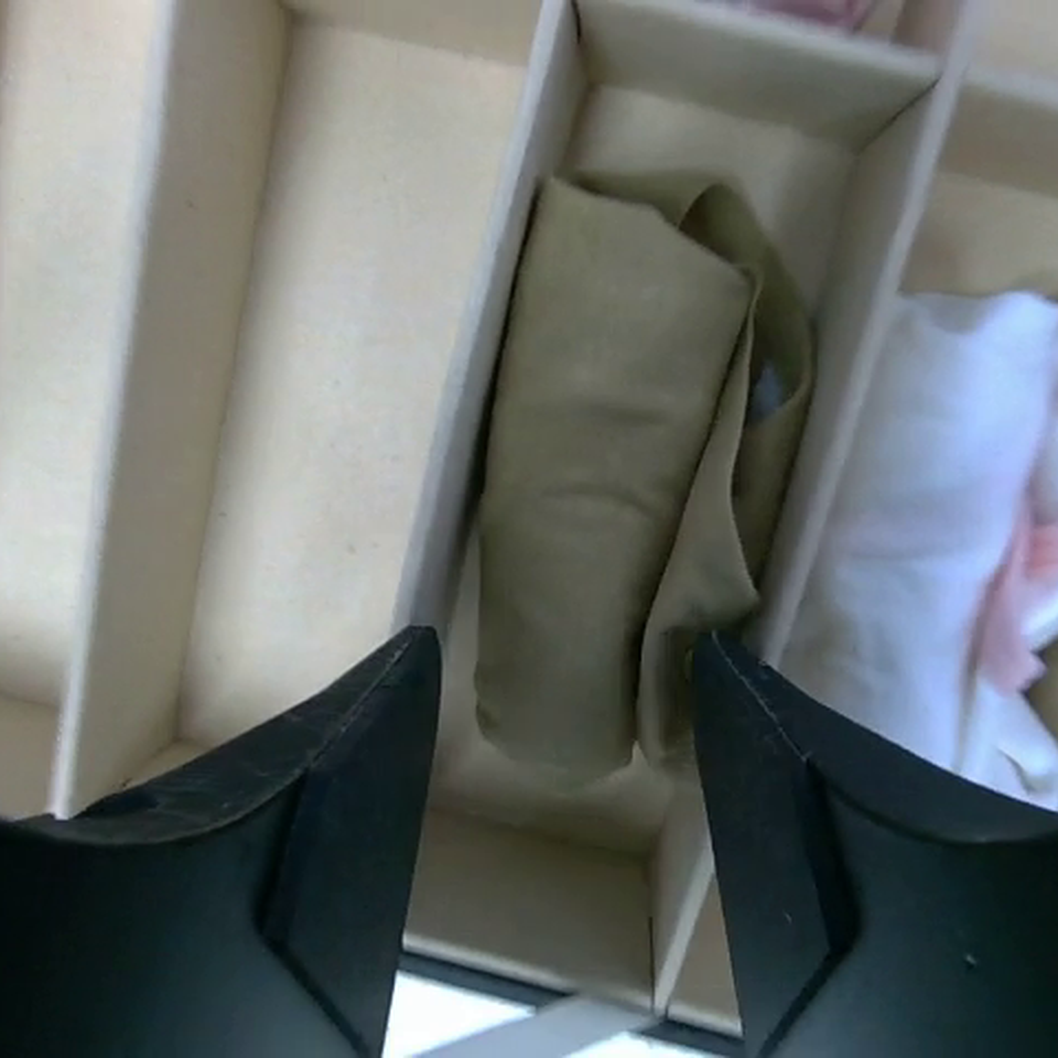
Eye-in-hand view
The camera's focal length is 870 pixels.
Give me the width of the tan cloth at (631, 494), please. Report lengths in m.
Best guess: 0.053m.
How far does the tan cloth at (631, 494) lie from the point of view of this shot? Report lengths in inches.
It's about 5.8in away.
